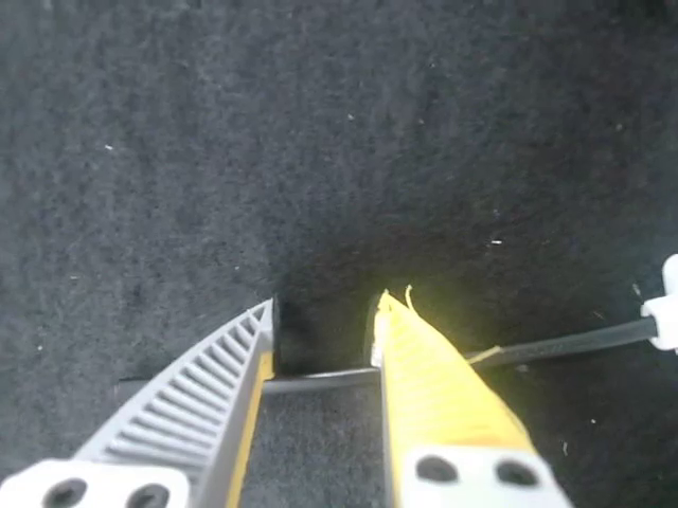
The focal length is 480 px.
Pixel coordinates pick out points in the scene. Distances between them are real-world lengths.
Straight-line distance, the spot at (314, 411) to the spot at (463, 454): 63 mm.
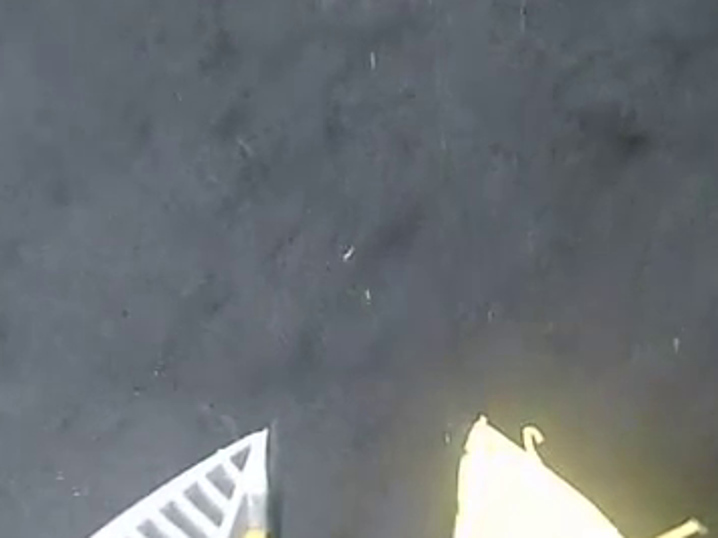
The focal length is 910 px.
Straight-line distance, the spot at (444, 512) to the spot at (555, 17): 116 mm.
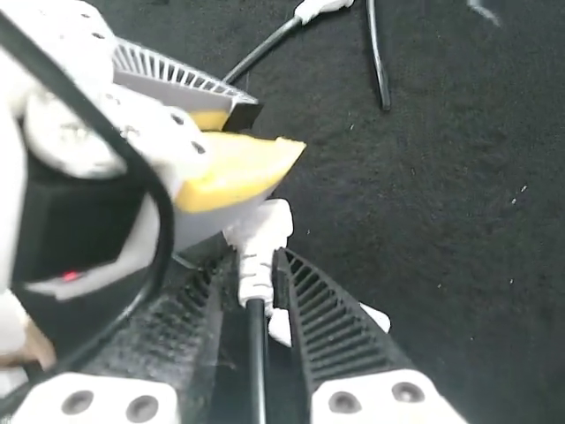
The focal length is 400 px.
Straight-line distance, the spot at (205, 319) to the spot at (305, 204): 126 mm.
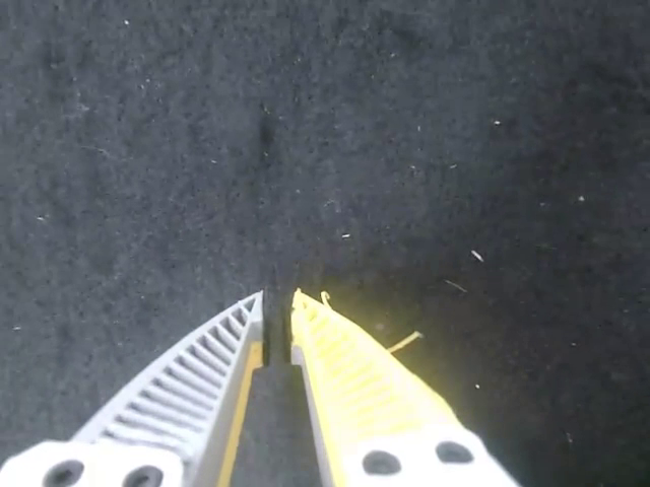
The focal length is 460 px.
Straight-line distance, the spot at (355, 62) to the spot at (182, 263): 78 mm.
